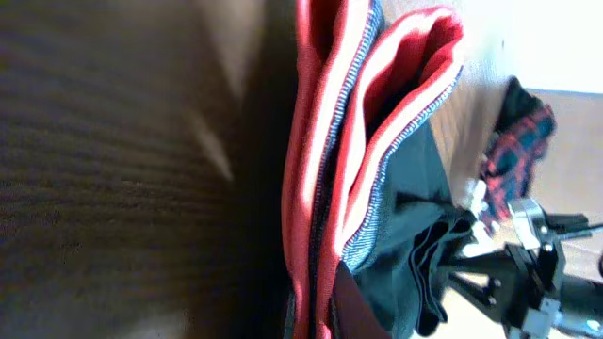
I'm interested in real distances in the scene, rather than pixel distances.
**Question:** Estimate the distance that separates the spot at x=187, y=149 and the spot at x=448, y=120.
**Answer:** 27.9cm

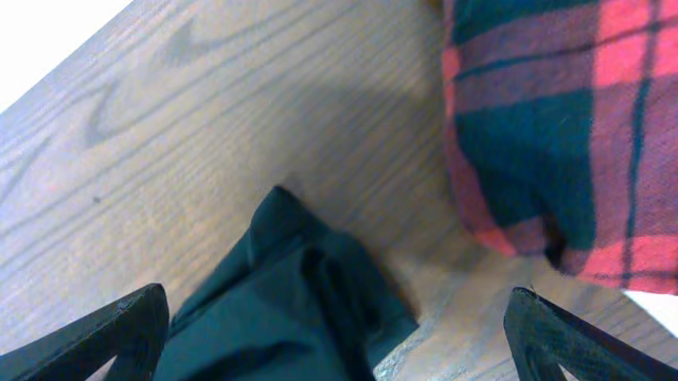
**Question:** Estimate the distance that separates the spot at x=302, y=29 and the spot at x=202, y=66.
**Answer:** 7.6cm

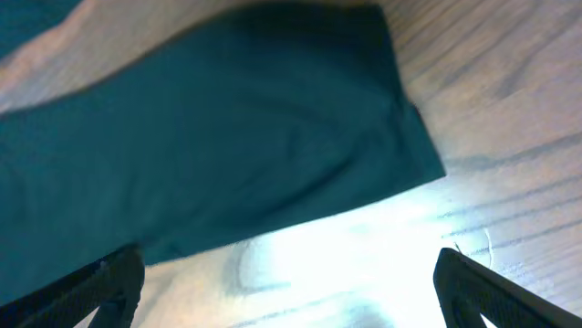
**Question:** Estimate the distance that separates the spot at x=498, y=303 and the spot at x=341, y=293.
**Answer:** 15.9cm

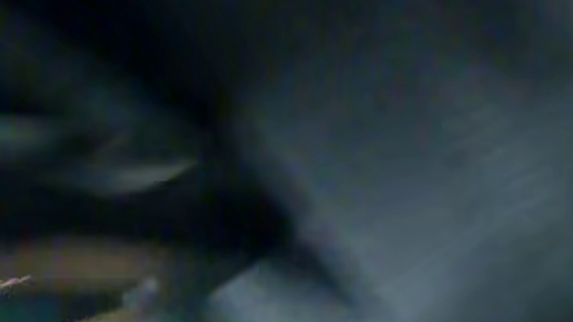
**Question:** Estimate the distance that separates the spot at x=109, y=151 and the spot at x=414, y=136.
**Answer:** 4.4cm

